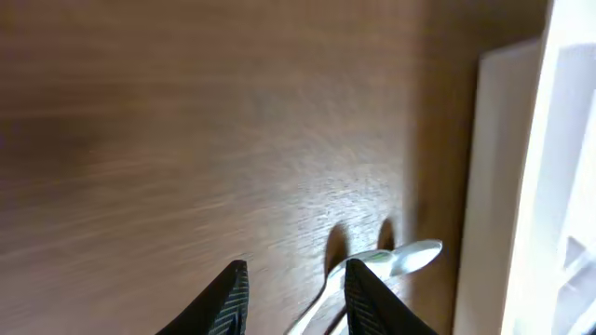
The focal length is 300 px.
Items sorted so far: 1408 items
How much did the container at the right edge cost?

I can't tell its price from the photo.

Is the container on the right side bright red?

No, it's white.

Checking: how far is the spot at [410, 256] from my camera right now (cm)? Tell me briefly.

I'd say 18.9 cm.

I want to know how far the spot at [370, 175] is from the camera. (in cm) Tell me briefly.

I'd say 17.5 cm.

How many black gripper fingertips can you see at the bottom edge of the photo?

Two.

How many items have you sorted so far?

I have sorted 1408 items so far.

